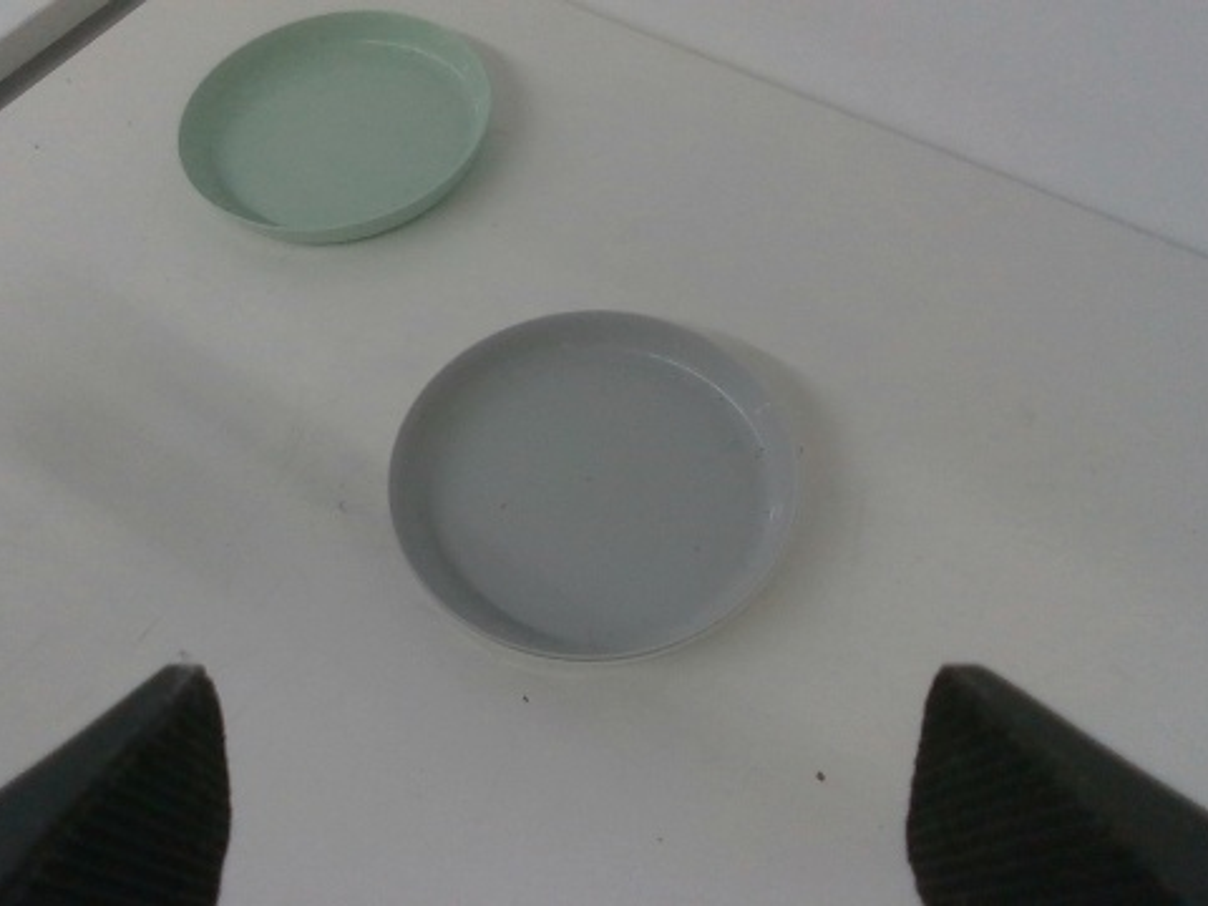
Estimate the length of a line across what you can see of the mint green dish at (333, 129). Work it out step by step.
Real size ≈ 18.4 cm
Edges: (179, 128), (484, 128)
Size in the image = 484 - 179 = 305 px
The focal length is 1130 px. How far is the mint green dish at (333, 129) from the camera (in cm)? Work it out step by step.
Depth = focal length · real size / size in the image = 1130 · 18.4 / 305 = 68.2 cm
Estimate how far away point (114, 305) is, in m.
0.630
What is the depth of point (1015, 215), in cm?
60.2
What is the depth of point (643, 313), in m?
0.589
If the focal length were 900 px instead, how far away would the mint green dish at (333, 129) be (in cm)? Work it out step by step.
Depth = focal length · real size / size in the image = 900 · 18.4 / 305 = 54.3 cm
